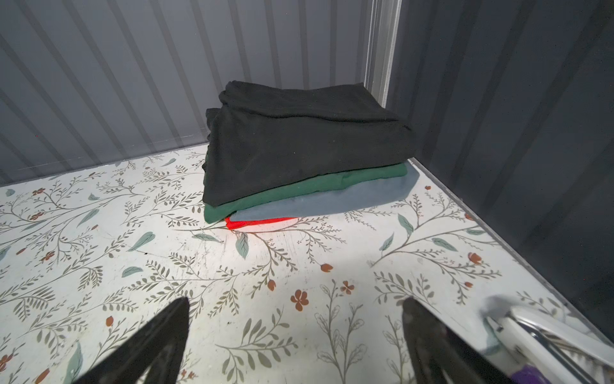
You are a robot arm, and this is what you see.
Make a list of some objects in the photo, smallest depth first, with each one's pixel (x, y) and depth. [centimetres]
- white plastic object: [523, 347]; 14.5 cm
- green folded cloth: [342, 180]; 23.2 cm
- blue-gray folded cloth: [373, 193]; 24.5 cm
- red folded cloth: [230, 225]; 25.0 cm
- black folded cloth: [262, 138]; 25.4 cm

